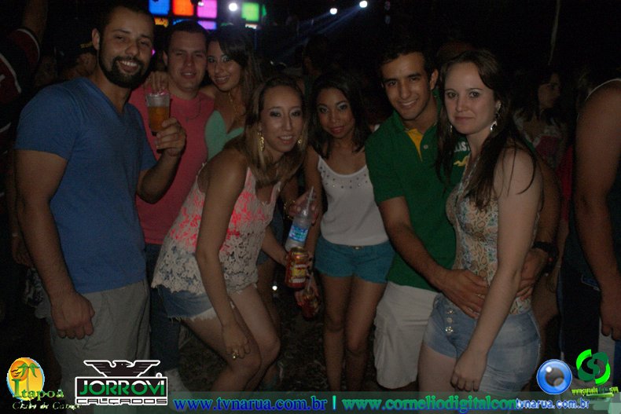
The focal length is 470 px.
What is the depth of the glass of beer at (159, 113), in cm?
140.0
